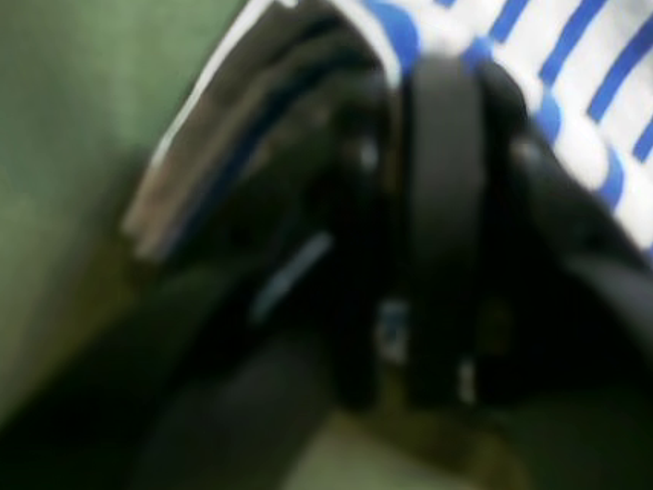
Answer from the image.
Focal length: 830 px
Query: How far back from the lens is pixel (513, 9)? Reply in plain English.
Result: Looking through the camera, pixel (513, 9) is about 8.2 in away.
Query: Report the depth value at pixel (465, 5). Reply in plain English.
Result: In this image, the depth of pixel (465, 5) is roughly 8.0 in.
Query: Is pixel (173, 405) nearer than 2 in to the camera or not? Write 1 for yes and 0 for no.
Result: 0
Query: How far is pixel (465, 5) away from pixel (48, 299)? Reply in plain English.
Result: The direct distance between pixel (465, 5) and pixel (48, 299) works out to 4.7 in.
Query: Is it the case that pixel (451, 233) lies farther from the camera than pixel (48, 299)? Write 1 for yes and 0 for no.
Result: 0
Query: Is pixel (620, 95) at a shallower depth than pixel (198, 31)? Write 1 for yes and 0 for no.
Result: 0
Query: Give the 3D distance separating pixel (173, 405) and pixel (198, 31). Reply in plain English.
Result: The vector from pixel (173, 405) to pixel (198, 31) has a length of 5.3 in.
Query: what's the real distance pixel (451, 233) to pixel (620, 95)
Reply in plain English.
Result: The Euclidean distance from pixel (451, 233) to pixel (620, 95) measures 5.5 in.
